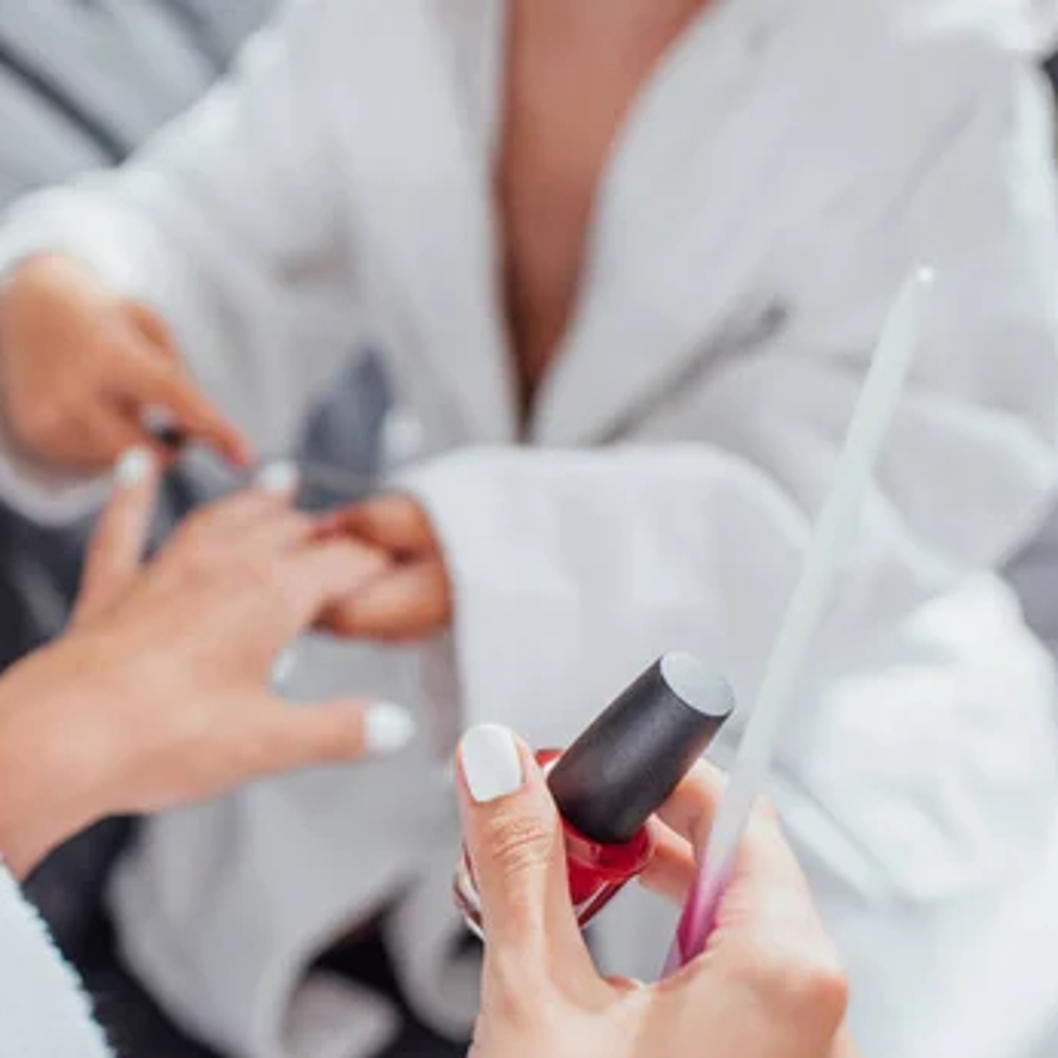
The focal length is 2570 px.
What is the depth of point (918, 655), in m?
0.629
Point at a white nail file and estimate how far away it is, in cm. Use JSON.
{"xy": [808, 610], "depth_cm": 43.4}
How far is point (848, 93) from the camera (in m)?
0.600
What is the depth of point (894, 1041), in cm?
57.6
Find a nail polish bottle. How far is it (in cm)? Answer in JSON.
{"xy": [622, 781], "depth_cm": 44.8}
